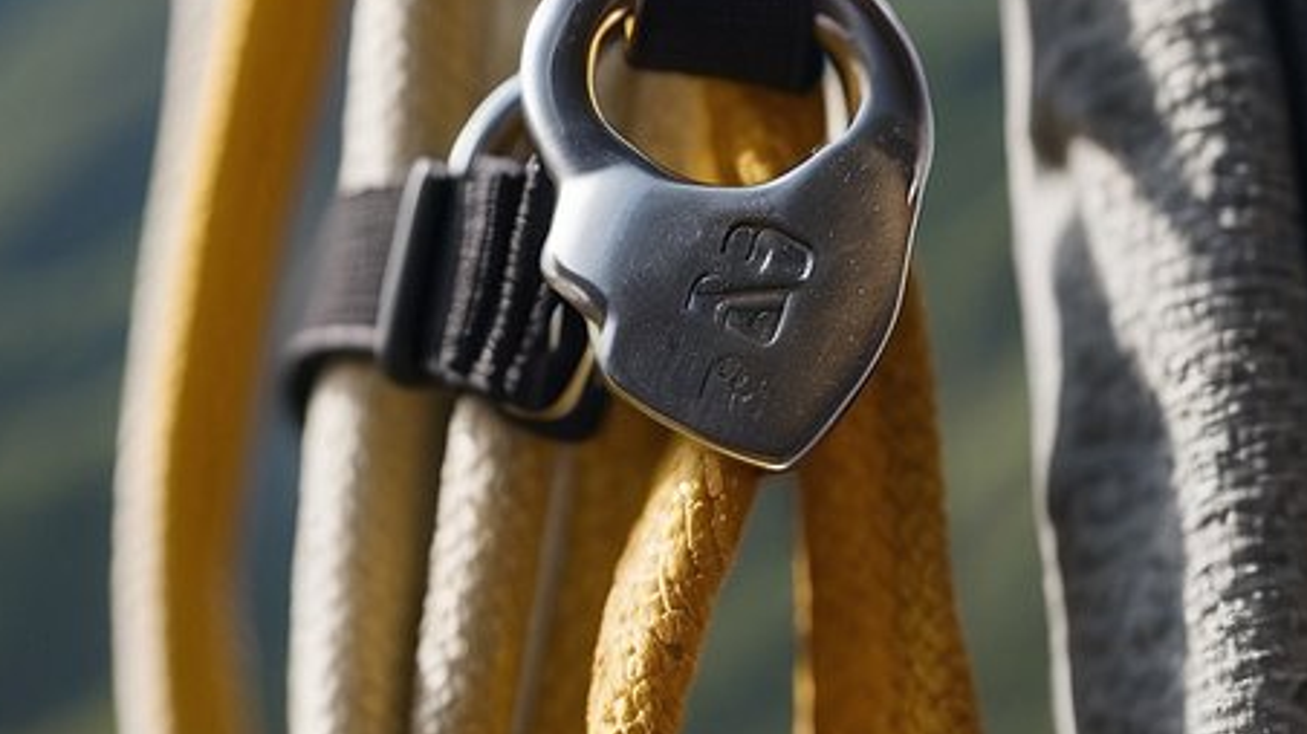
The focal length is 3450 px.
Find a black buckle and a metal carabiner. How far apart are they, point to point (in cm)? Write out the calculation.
Black buckle: at (452, 293), depth ~ 39.6 cm
Metal carabiner: at (733, 255), depth ~ 37.4 cm
Gap across the image ~ 3.1 cm
Depth gap = 39.6 - 37.4 = 2.2 cm
Total distance = sqrt(gap across the image**2 + depth gap**2) = sqrt(3.1**2 + 2.2**2) = 3.8 cm
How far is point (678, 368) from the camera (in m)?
0.37
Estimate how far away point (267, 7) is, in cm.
45.6
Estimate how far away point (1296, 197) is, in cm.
39.0
